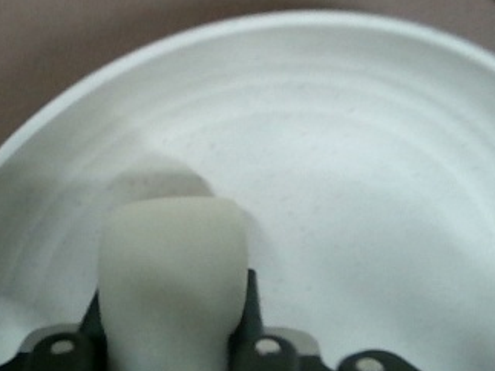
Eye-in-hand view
**Camera distance of the bun at column 173, row 279?
1: 3.4 centimeters
2: 6.6 centimeters
3: 12.7 centimeters**
3: 12.7 centimeters

**Identify whether the plate at column 411, row 174 is left or right of the gripper in the image.
1: right
2: left**
1: right

**Could you estimate how far the plate at column 411, row 174 is from the camera?
1: 16.4 centimeters
2: 34.5 centimeters**
1: 16.4 centimeters

**Which one, up or down in the camera frame, makes the tool point straight at the bun at column 173, row 279?
1: up
2: down**
1: up

